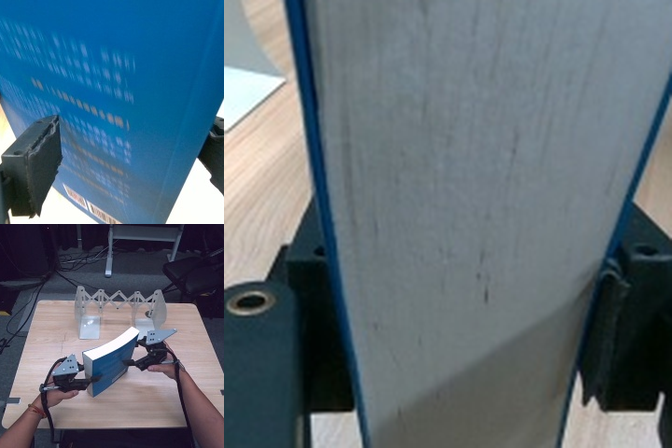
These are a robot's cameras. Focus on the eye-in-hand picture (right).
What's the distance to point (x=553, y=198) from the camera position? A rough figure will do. 7 cm.
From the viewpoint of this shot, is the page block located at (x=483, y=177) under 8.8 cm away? Yes.
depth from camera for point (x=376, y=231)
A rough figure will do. 7 cm.
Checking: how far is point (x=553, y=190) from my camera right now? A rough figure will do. 7 cm.
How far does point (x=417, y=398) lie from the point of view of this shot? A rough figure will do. 8 cm.
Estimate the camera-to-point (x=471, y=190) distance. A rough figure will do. 7 cm.
